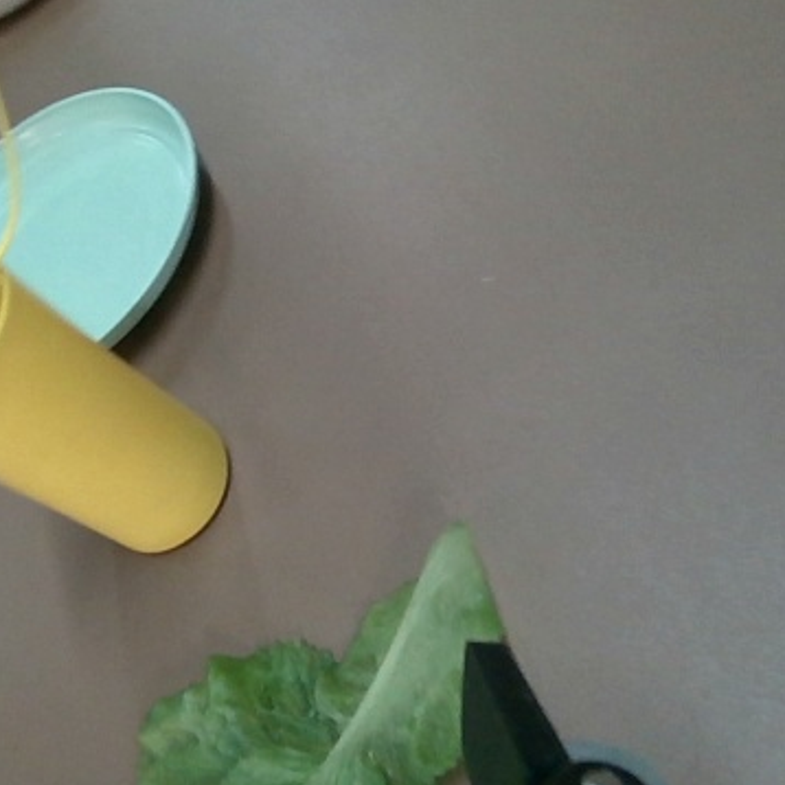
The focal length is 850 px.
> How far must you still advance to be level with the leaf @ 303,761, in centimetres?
approx. 10.6 centimetres
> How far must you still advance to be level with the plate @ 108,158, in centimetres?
approx. 35.1 centimetres
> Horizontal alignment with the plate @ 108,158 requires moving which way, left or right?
left
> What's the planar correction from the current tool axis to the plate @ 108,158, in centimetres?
8.5 centimetres left, 13.2 centimetres up
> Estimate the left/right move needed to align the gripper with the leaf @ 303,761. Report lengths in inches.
0.8 inches right
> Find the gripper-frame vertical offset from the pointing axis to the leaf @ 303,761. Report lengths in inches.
3.5 inches down
